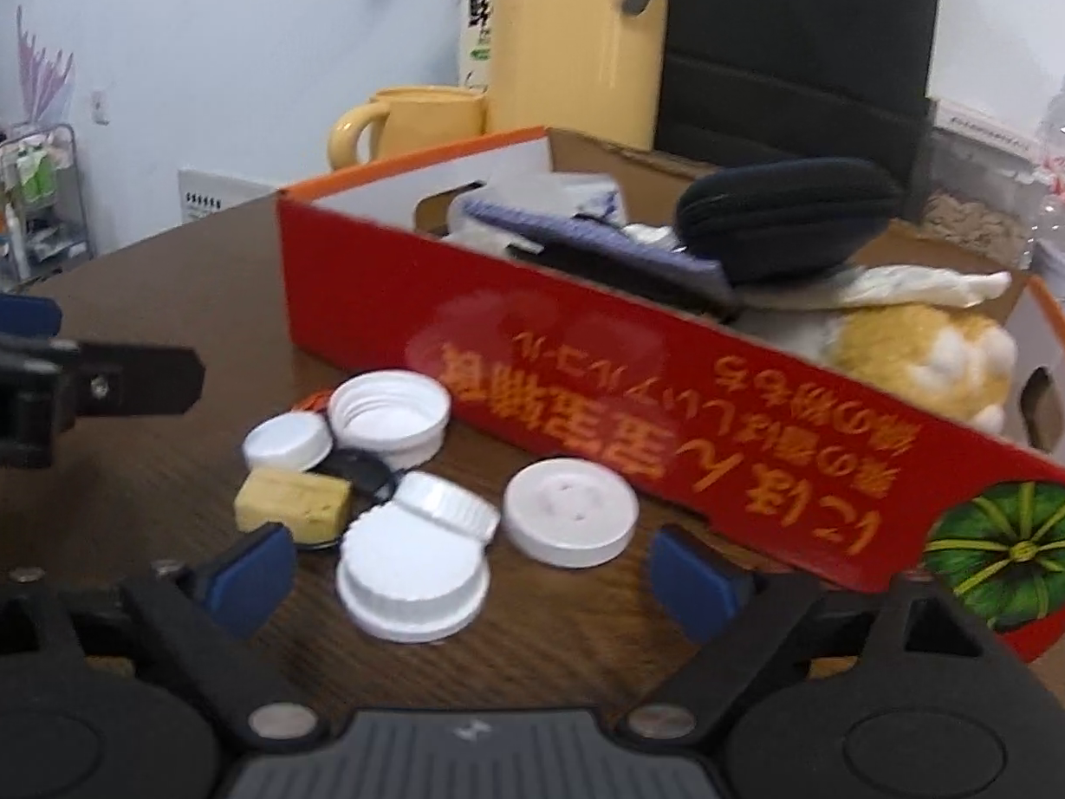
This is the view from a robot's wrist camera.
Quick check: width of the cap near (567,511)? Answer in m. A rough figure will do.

0.04 m

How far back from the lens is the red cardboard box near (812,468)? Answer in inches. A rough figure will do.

6 in

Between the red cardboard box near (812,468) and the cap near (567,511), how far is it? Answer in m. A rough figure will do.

0.07 m

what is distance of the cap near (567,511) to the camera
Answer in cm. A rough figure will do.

19 cm

